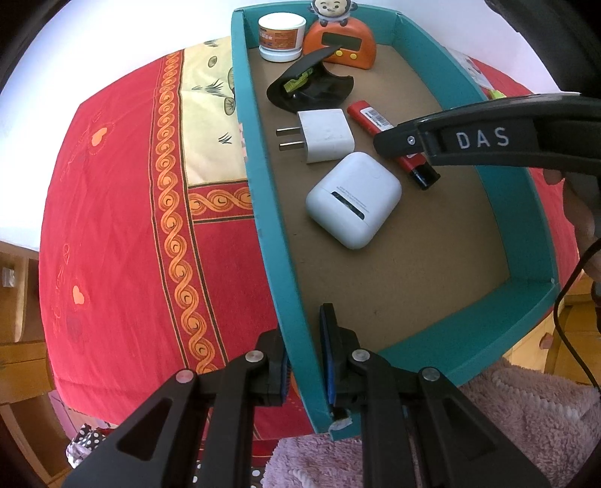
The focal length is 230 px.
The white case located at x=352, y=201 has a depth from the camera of twelve centimetres.
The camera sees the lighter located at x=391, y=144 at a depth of thirteen centimetres.
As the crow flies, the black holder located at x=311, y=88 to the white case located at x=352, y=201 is eleven centimetres.
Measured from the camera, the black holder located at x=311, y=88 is sixteen centimetres away.
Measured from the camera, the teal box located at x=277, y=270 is eight centimetres away.
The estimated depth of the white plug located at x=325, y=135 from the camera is thirteen centimetres.
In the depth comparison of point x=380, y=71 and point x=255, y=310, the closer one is point x=255, y=310.
